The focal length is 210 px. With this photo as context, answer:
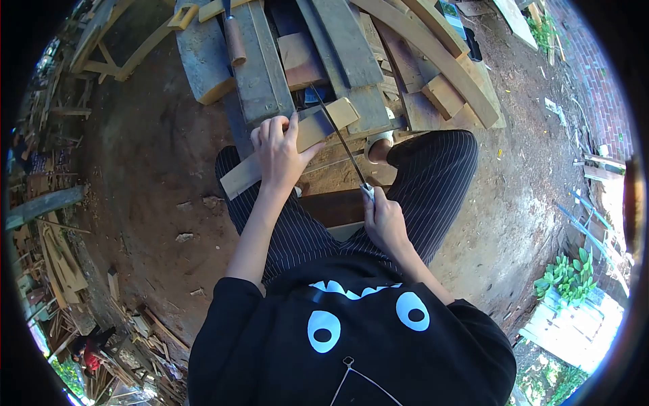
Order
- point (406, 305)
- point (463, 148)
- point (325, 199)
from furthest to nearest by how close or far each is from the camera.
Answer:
point (325, 199) → point (463, 148) → point (406, 305)

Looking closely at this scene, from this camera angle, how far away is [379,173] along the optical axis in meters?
1.01

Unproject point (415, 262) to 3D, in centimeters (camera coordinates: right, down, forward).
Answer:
(16.2, 9.5, 32.8)

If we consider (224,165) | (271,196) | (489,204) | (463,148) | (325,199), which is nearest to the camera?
(271,196)

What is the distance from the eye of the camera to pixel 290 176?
1.072 feet

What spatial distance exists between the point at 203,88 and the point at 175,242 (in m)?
1.19

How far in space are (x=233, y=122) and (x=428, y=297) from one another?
48.0 cm

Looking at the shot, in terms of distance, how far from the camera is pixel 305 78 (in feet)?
1.10

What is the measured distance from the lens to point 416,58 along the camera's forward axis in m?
0.34

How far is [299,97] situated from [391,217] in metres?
0.29

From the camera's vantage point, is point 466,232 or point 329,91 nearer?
point 329,91

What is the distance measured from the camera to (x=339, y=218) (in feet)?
1.91

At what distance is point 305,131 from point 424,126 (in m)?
0.25

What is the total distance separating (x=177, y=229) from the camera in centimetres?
111.5

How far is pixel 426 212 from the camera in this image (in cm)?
39.2

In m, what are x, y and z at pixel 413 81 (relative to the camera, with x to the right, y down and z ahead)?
(0.191, -0.264, 0.344)

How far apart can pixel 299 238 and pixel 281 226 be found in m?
0.05

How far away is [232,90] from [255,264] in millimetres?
359

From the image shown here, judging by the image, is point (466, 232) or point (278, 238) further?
point (466, 232)

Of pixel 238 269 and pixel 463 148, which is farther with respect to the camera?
pixel 463 148

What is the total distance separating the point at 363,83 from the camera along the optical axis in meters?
0.32

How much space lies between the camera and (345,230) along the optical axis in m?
0.54

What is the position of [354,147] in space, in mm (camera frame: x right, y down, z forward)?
(157, -299, 992)
